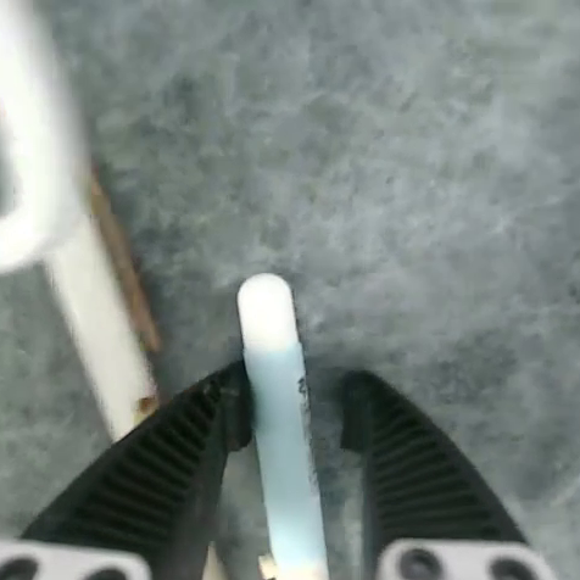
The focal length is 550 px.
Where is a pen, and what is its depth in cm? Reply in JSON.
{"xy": [275, 366], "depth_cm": 11.6}
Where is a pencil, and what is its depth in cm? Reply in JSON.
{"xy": [123, 280], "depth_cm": 11.2}
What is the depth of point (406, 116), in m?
0.11
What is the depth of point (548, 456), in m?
0.12
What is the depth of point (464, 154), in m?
0.11
